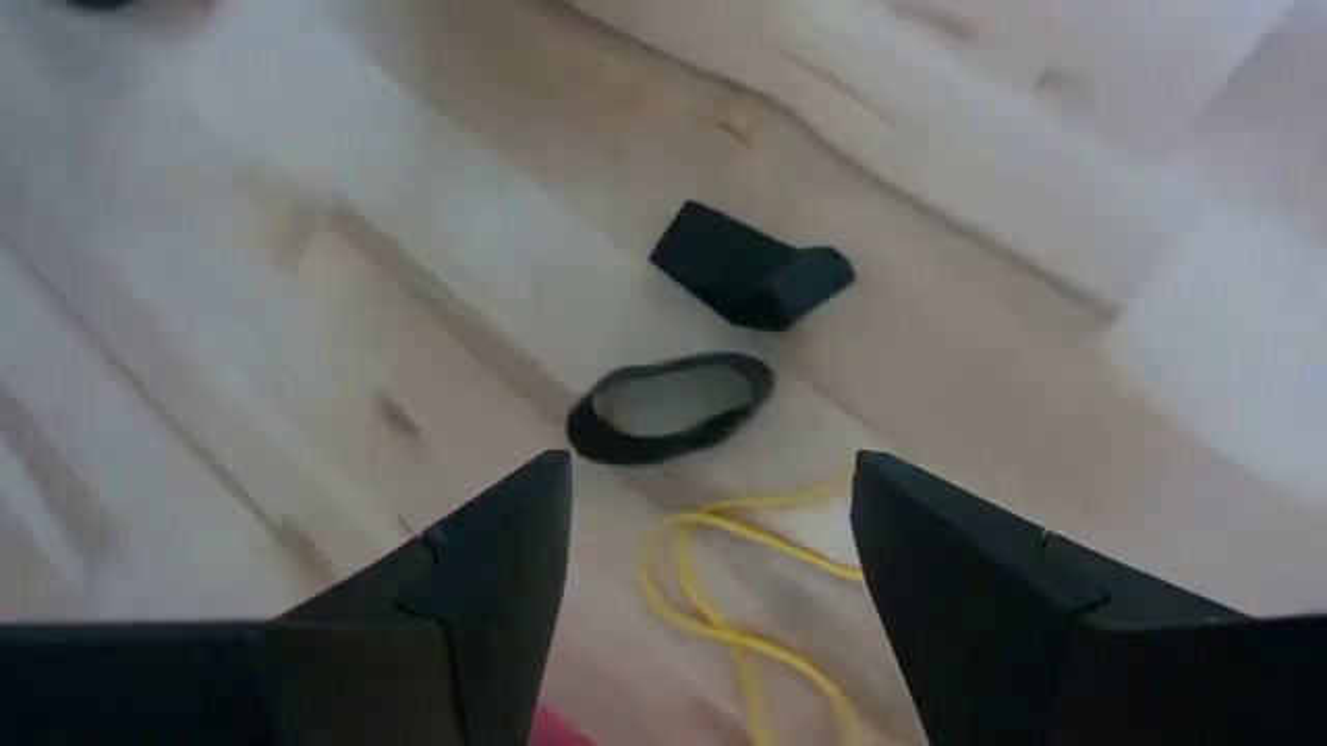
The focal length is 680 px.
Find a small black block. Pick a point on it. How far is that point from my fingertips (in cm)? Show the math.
Where the fingertips would meet: at (725, 486), depth ≈ 10.9 cm
Small black block: at (749, 264), depth ≈ 17.5 cm
Ahead = object depth - fingertip depth = 17.5 - 10.9 = 6.6 cm
Right of the fingertips ≈ 1.3 cm
Down from the fingertips ≈ -4.6 cm
Total distance = √(ahead² + right² + down²) = √(6.6² + 1.3² + (-4.6)²) = 8.1 cm
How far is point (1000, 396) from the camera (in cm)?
16.6
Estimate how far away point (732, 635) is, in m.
0.19
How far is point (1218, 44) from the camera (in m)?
0.15
